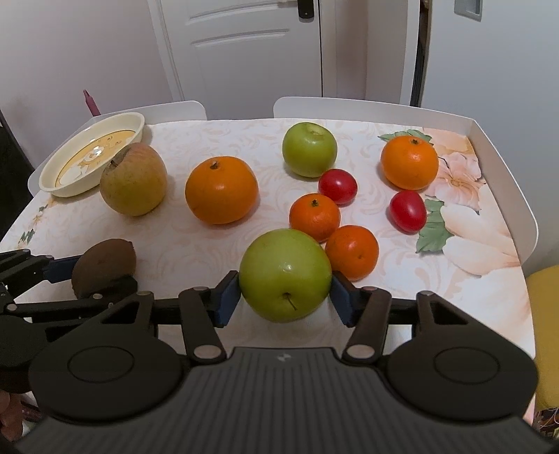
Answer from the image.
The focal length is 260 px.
**How much deeper does pixel (340, 81) sit in the image than the green apple at (285, 274), in centimetres? A rough figure will do.**
Approximately 95cm

**How much deeper does pixel (421, 43) sit in the image than pixel (213, 173), in centimetres? A rough figure will do.**
Approximately 8cm

**How much deeper does pixel (263, 79) sit in the image than pixel (379, 142), in centimetres? A rough figure will do.**
Approximately 84cm

**How much deeper does pixel (218, 53) sit in the image than pixel (425, 19), in centimetres? A rough figure will do.**
Approximately 82cm

**Find the distance between pixel (421, 43) and the green apple at (285, 274). I need it in centimetres. A rough figure will do.**
Approximately 37cm

**Measure pixel (263, 79) to pixel (218, 53), straight line. I need it in centimetres. A rough figure will do.**
Approximately 27cm

